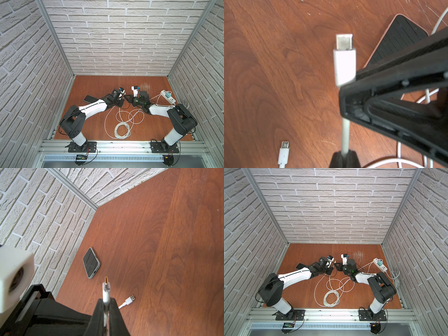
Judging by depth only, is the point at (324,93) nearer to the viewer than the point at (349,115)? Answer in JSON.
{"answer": false}

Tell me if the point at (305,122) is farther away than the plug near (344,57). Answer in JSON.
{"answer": true}

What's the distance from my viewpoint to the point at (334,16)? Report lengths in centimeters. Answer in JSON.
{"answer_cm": 24.4}

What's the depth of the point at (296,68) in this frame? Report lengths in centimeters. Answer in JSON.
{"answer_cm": 21.5}

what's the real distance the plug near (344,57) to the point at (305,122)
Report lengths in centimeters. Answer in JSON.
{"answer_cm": 14.6}

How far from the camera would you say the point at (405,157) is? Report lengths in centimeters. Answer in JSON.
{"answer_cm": 20.6}

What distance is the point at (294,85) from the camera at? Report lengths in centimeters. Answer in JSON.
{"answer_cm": 20.9}

